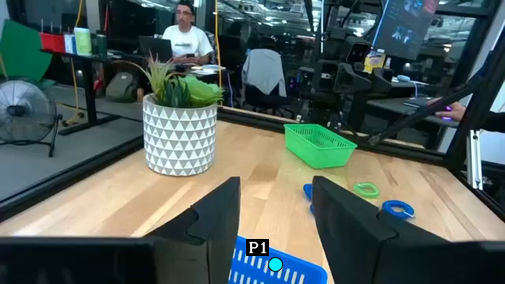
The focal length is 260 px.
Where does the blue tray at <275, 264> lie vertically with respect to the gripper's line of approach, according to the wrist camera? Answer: About 13.1 cm down.
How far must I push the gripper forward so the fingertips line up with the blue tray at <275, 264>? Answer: 8.9 cm or so.
